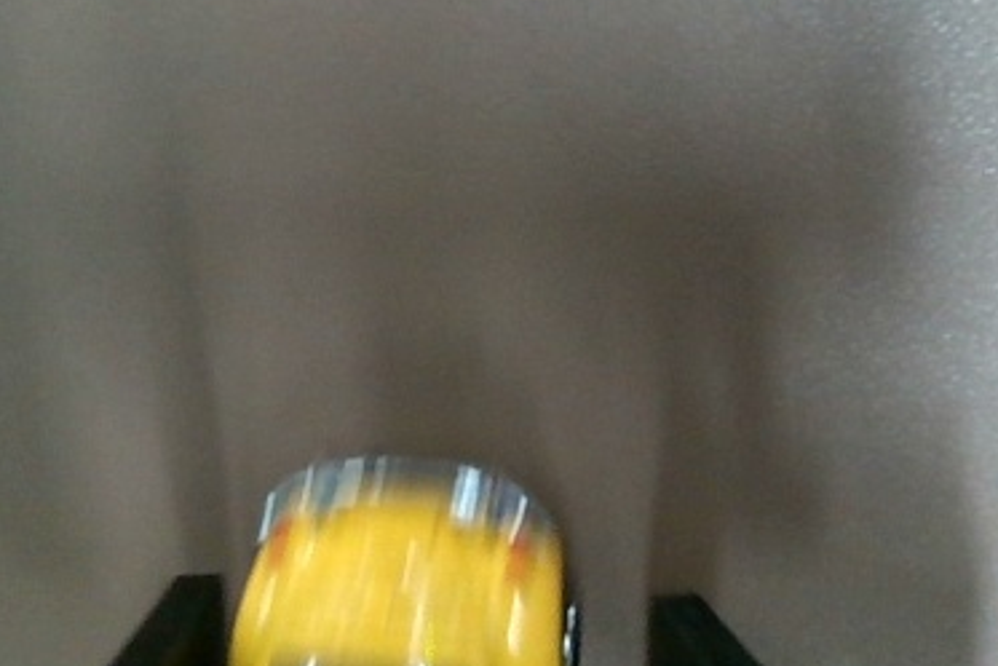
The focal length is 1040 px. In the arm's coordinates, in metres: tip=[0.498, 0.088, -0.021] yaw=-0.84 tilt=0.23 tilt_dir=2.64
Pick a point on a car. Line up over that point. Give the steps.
Car: pixel (402, 656)
Spot straight below the gripper: (446, 617)
Offset right in the picture ≈ 0.007 m, ignoring height (the point only appears left of the landing spot because of the viewpoint)
Offset up in the picture ≈ 0.018 m, ignoring height (the point only appears below the landing spot because of the viewpoint)
Picture right, in the arm's axes = (cos(yaw), sin(yaw)) = (cos(-0.84), sin(-0.84)) = (0.667, -0.745)
Picture up, in the arm's axes = (-sin(yaw), cos(yaw)) = (0.745, 0.667)
Move = offset right * picture right + offset up * picture up = 0.007 * (0.667, -0.745) + 0.018 * (0.745, 0.667) = (0.018, 0.007) m
Goal = tip + move = (0.498, 0.088) + (0.018, 0.007) = (0.516, 0.095) m
Distance to move = sqrt(0.018^2 + 0.007^2) = 0.019 m
Lined up already (within 0.02 m)? 0.019 < 0.02, so yes
